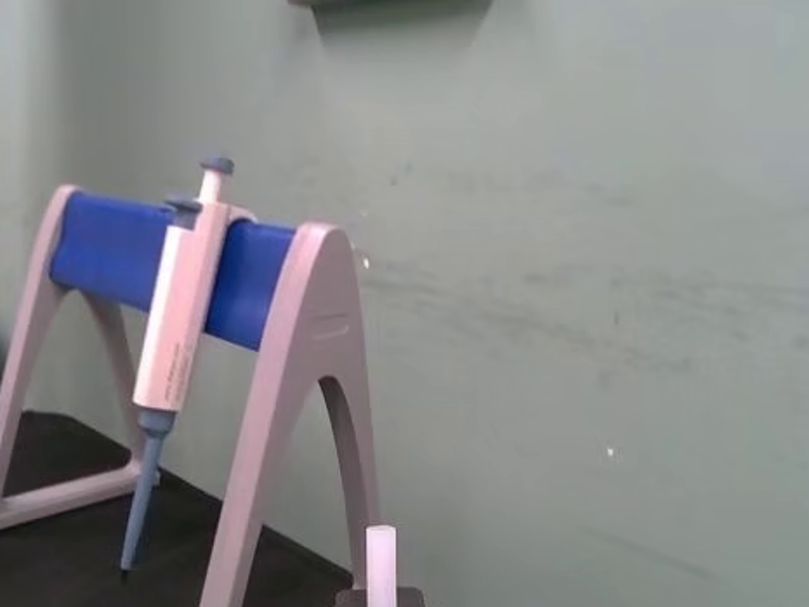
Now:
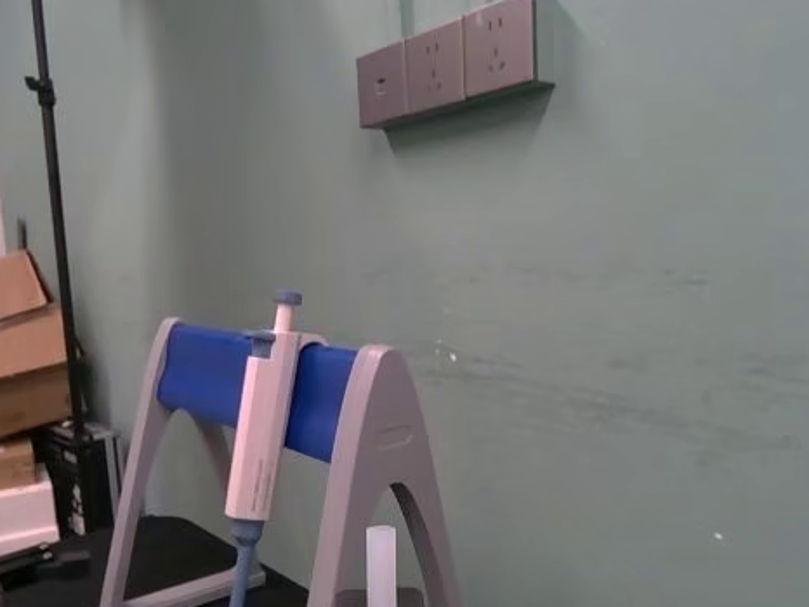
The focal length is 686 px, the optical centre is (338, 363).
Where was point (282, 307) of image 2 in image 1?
[210, 174]
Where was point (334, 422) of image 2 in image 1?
[265, 305]
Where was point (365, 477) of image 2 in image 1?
[297, 368]
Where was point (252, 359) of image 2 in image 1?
[174, 230]
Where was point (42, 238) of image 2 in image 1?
out of view
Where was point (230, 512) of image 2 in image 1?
[139, 400]
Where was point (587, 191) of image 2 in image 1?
[524, 97]
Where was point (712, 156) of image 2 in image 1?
[655, 72]
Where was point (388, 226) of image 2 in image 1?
[307, 117]
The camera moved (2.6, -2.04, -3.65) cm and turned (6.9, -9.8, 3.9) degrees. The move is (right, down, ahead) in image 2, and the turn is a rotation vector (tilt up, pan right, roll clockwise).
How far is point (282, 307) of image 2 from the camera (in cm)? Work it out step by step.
Same point in image 1: (210, 174)
Lens distortion: small
Corrected for the turn = (210, 174) rotated by (-6.9, 9.8, -3.9) degrees = (321, 268)
Shift in x = 321 - 282 = 39 px
Pixels from centre = 321 - 338 = -17 px
Depth = (focal length · move right - pixels from centre · move ahead) / shift = (686 · 2.6 - (-17) · (-3.65)) / 39 = (1783.6 - 62.05) / 39 = 1721.55 / 39 = 44.1 cm
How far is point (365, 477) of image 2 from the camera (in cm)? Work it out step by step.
Same point in image 1: (297, 368)
Lens distortion: small
Corrected for the turn = (297, 368) rotated by (-6.9, 9.8, -3.9) degrees = (418, 450)
Shift in x = 418 - 365 = 53 px
Pixels from centre = 418 - 338 = 80 px
Depth = (focal length · move right - pixels from centre · move ahead) / shift = (686 · 2.6 - 80 · (-3.65)) / 53 = (1783.6 - (-292)) / 53 = 2075.6 / 53 = 39.2 cm
